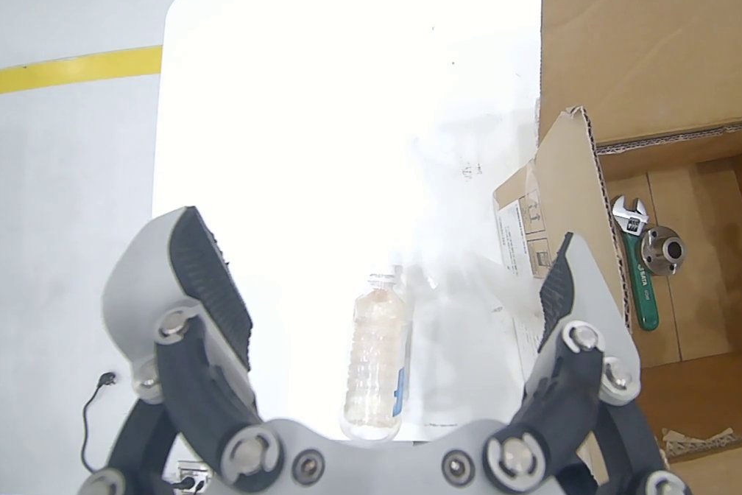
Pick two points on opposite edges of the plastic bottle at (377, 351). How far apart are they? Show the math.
Actual span ≈ 6.7 cm
Endpoints: (350, 349), (408, 355)
Span in the image = √((408 − 350)² + (355 − 349)²) = 58 px
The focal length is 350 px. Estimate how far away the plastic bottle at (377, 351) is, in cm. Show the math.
Distance from the camera = focal length × actual span ÷ span in the image = 350 × 6.7 ÷ 58 = 40.4 cm
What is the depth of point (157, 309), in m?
0.086
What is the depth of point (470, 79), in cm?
45.0
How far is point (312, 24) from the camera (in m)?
0.475
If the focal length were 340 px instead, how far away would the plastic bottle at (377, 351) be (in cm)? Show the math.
Distance from the camera = focal length × actual span ÷ span in the image = 340 × 6.7 ÷ 58 = 39.3 cm
